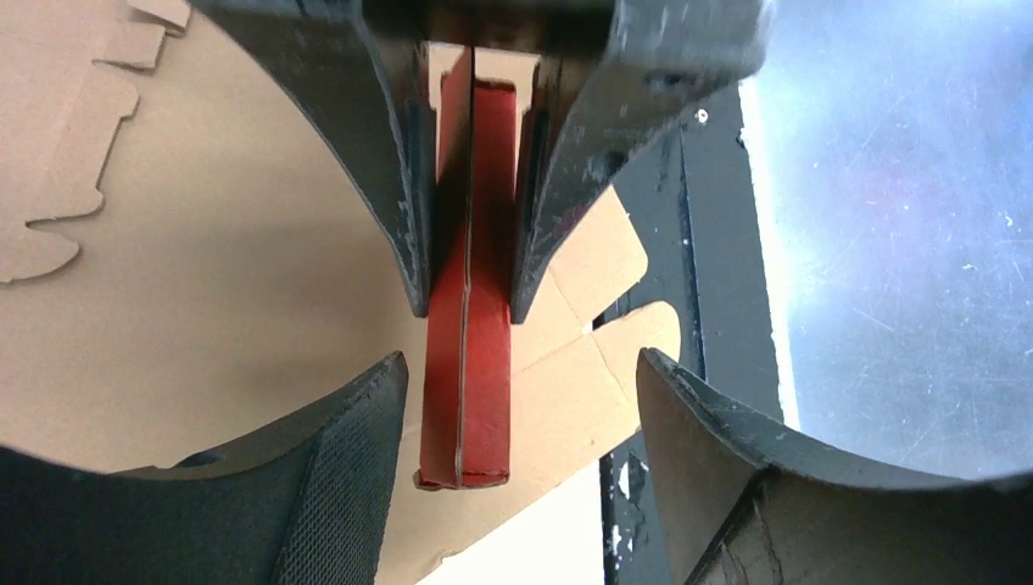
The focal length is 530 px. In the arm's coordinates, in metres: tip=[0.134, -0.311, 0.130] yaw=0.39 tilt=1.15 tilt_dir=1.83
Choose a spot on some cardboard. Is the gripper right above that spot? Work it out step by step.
Cardboard: pixel (224, 307)
Spot straight below the gripper: (522, 361)
Error right in the picture ~ -0.107 m
Error up in the picture ~ 0.033 m
Picture right, in the arm's axes = (cos(yaw), sin(yaw)) = (cos(0.39), sin(0.39)) = (0.925, 0.380)
Picture up, in the arm's axes = (-sin(yaw), cos(yaw)) = (-0.380, 0.925)
Move = error right * picture right + error up * picture up = -0.107 * (0.925, 0.380) + 0.033 * (-0.380, 0.925) = (-0.112, -0.010) m
New position = tip + move = (0.134, -0.311) + (-0.112, -0.010) = (0.022, -0.321) m
Distance to move = sqrt((-0.112)**2 + (-0.010)**2) = 0.112 m
Lined up (within 0.02 m)? 0.112 >= 0.02, so no
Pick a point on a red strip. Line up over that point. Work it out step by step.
Red strip: pixel (464, 441)
Spot straight below the gripper: (522, 361)
Error right in the picture ~ -0.017 m
Error up in the picture ~ -0.022 m
Picture right, in the arm's axes = (cos(yaw), sin(yaw)) = (cos(0.39), sin(0.39)) = (0.925, 0.380)
Picture up, in the arm's axes = (-sin(yaw), cos(yaw)) = (-0.380, 0.925)
Move = error right * picture right + error up * picture up = -0.017 * (0.925, 0.380) + (-0.022) * (-0.380, 0.925) = (-0.007, -0.027) m
New position = tip + move = (0.134, -0.311) + (-0.007, -0.027) = (0.127, -0.338) m
Distance to move = sqrt((-0.007)**2 + (-0.027)**2) = 0.028 m
Lined up already (within 0.02 m)? 0.028 >= 0.02, so no
